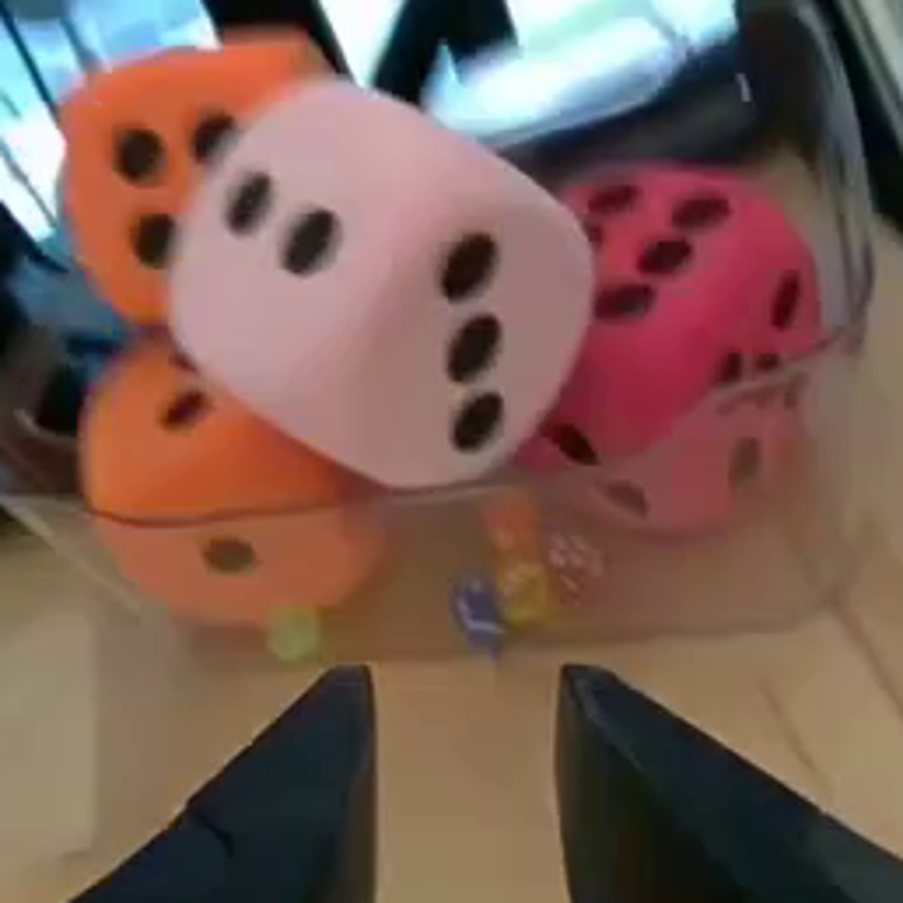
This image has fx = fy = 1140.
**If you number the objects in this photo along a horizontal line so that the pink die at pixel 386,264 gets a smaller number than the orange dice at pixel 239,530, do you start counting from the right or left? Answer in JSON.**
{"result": "right"}

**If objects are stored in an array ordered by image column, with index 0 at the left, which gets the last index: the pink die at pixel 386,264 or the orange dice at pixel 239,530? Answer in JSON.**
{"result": "the pink die"}

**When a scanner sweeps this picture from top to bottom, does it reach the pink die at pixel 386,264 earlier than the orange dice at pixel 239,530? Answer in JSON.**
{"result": "yes"}

